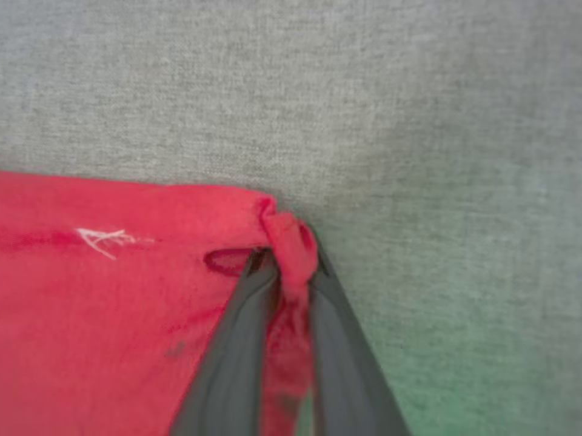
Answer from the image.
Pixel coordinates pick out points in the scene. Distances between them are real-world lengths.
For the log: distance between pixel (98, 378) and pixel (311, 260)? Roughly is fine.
approx. 87mm
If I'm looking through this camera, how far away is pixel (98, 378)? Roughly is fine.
approx. 99mm
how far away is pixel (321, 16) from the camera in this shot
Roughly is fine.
approx. 87mm
